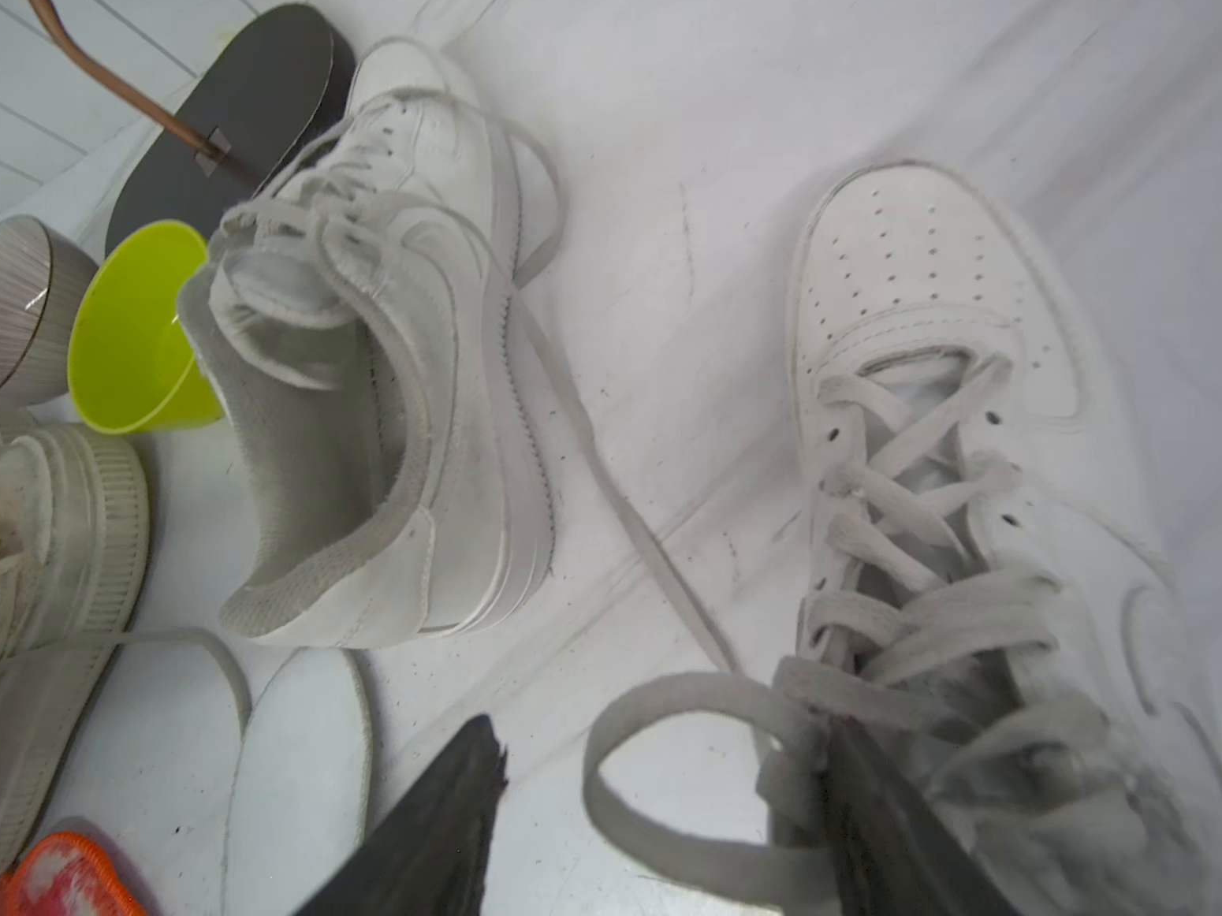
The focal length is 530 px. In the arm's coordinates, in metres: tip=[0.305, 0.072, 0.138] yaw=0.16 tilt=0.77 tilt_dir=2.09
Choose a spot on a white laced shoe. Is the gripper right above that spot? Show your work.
White laced shoe: pixel (950, 463)
Going straight down, the gripper lands at: (764, 658)
Gap right in the image ≈ 0.058 m
Gap up in the image ≈ 0.053 m
Image right, in the arm's axes = (cos(yaw), sin(yaw)) = (cos(0.16), sin(0.16)) = (0.987, 0.159)
Image up, in the arm's axes = (-sin(yaw), cos(yaw)) = (-0.159, 0.987)
Move = gap right · image right + gap up · image up = 0.058 · (0.987, 0.159) + 0.053 · (-0.159, 0.987) = (0.049, 0.062) m
Target = tip + move = (0.305, 0.072) + (0.049, 0.062) = (0.354, 0.134) m
Length of the move = √(0.049² + 0.062²) = 0.079 m
Lined up (within 0.02 m)? 0.079 ≥ 0.02, so no
